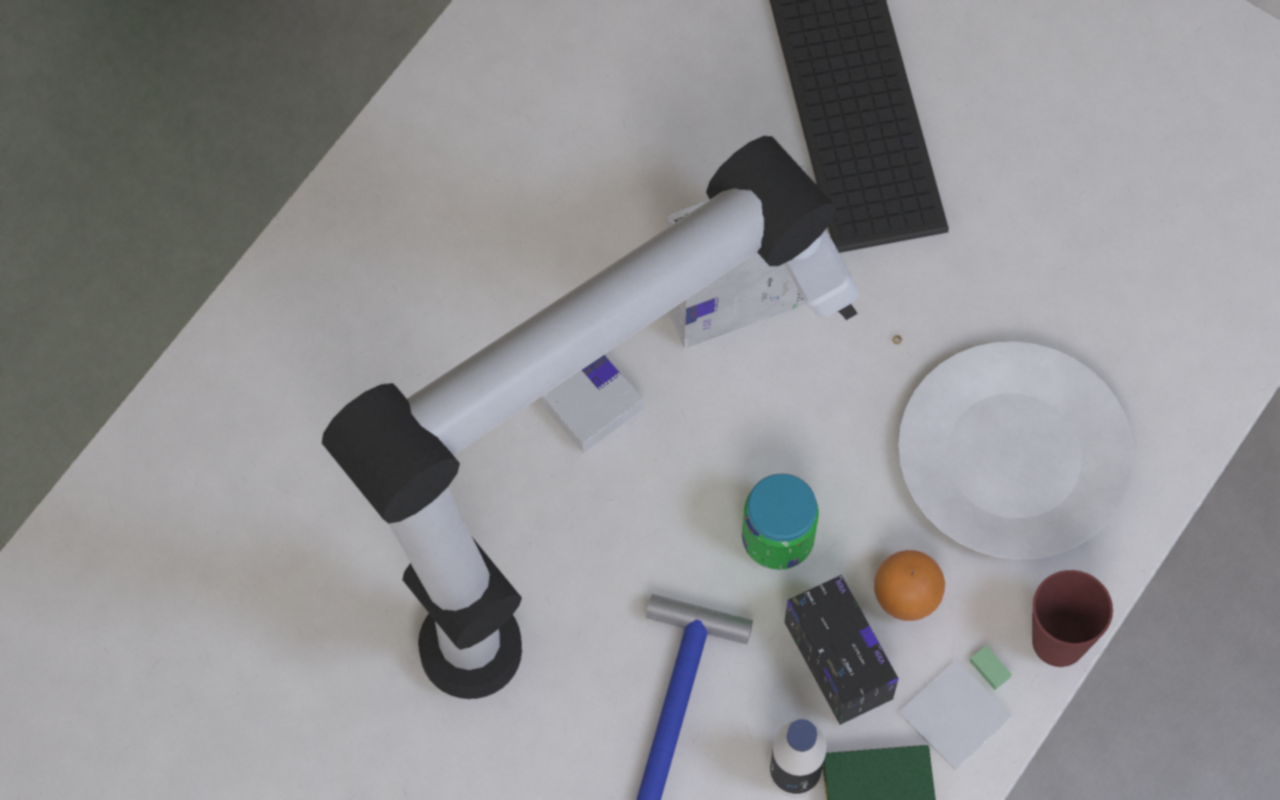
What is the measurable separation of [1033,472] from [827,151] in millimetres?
436

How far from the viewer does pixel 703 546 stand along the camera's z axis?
3292mm

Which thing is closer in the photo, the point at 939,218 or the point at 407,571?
the point at 407,571

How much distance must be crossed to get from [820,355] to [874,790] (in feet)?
1.641

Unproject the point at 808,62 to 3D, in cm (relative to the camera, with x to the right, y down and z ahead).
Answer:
(19.1, -38.2, 350.1)

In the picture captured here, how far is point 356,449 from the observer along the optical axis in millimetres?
2614

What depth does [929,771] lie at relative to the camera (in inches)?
124.77

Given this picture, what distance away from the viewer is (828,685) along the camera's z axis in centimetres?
318.2

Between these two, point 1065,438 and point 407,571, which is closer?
point 407,571

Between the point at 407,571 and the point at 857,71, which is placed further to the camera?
the point at 857,71

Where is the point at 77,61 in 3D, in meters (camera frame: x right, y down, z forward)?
(-0.792, -0.477, 4.351)

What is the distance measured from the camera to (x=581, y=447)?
3.322 m

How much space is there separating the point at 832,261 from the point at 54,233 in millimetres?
1645

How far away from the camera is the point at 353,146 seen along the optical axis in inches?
136.85

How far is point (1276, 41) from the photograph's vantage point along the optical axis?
11.594ft

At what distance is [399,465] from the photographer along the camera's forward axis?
2.600 meters

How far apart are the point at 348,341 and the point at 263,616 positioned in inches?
12.87
